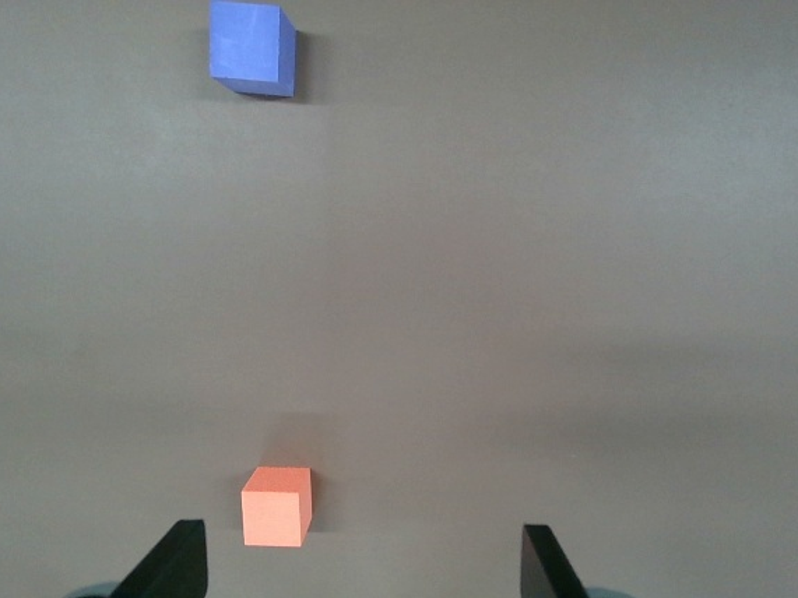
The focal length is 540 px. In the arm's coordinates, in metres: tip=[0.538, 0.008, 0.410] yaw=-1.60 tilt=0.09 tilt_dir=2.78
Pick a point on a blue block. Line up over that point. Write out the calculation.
Blue block: at (250, 35)
Going straight down, the gripper lands at: (401, 315)
Gap right in the picture ≈ -0.123 m
Gap up in the picture ≈ 0.253 m
Picture right, in the arm's axes = (cos(yaw), sin(yaw)) = (cos(-1.60), sin(-1.60)) = (-0.029, -1.000)
Picture up, in the arm's axes = (-sin(yaw), cos(yaw)) = (1.000, -0.029)
Move = gap right × picture right + gap up × picture up = -0.123 × (-0.029, -1.000) + 0.253 × (1.000, -0.029) = (0.257, 0.116) m
New position = tip + move = (0.538, 0.008) + (0.257, 0.116) = (0.795, 0.124) m
Distance to move = √(0.257² + 0.116²) = 0.282 m
Lined up before the move (within 0.02 m)? 0.282 ≥ 0.02, so no
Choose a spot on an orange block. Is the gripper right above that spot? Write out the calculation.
Orange block: at (276, 495)
Going straight down, the gripper lands at: (401, 315)
Gap right in the picture ≈ -0.131 m
Gap up in the picture ≈ -0.177 m
Picture right, in the arm's axes = (cos(yaw), sin(yaw)) = (cos(-1.60), sin(-1.60)) = (-0.029, -1.000)
Picture up, in the arm's axes = (-sin(yaw), cos(yaw)) = (1.000, -0.029)
Move = gap right × picture right + gap up × picture up = -0.131 × (-0.029, -1.000) + (-0.177) × (1.000, -0.029) = (-0.173, 0.136) m
New position = tip + move = (0.538, 0.008) + (-0.173, 0.136) = (0.365, 0.144) m
Distance to move = √((-0.173)² + 0.136²) = 0.220 m
Lined up (within 0.02 m)? 0.220 ≥ 0.02, so no
